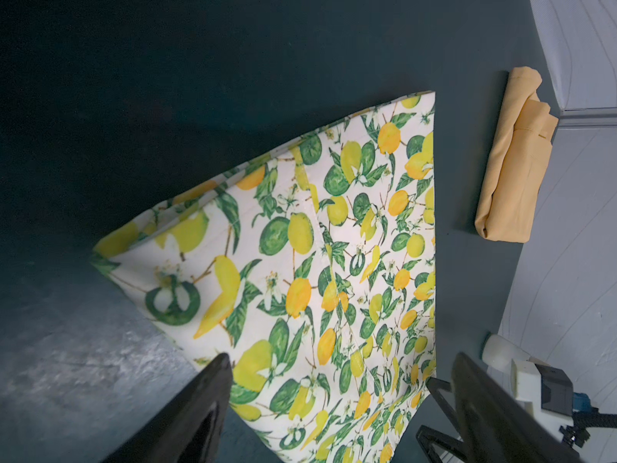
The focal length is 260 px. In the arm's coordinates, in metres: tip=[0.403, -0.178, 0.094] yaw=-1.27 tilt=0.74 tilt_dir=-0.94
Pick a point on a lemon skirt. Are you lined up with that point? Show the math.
Lemon skirt: at (278, 267)
Spot straight below the gripper: (269, 311)
Offset right in the image ~ 0.008 m
Offset up in the image ~ 0.019 m
Image right, in the arm's axes = (cos(yaw), sin(yaw)) = (cos(-1.27), sin(-1.27)) = (0.296, -0.955)
Image up, in the arm's axes = (-sin(yaw), cos(yaw)) = (0.955, 0.296)
Move = offset right * image right + offset up * image up = 0.008 * (0.296, -0.955) + 0.019 * (0.955, 0.296) = (0.021, -0.002) m
Goal = tip + move = (0.403, -0.178) + (0.021, -0.002) = (0.424, -0.180) m
Length of the move = sqrt(0.021**2 + (-0.002)**2) = 0.021 m
Lined up (within 0.02 m)? 0.021 >= 0.02, so no
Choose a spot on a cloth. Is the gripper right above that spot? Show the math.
Cloth: at (520, 151)
Spot straight below the gripper: (269, 311)
Offset right in the image ~ 0.362 m
Offset up in the image ~ 0.077 m
Image right, in the arm's axes = (cos(yaw), sin(yaw)) = (cos(-1.27), sin(-1.27)) = (0.296, -0.955)
Image up, in the arm's axes = (-sin(yaw), cos(yaw)) = (0.955, 0.296)
Move = offset right * image right + offset up * image up = 0.362 * (0.296, -0.955) + 0.077 * (0.955, 0.296) = (0.181, -0.323) m
Goal = tip + move = (0.403, -0.178) + (0.181, -0.323) = (0.584, -0.501) m
Length of the move = sqrt(0.181**2 + (-0.323)**2) = 0.370 m
Lined up (within 0.02 m)? 0.370 >= 0.02, so no
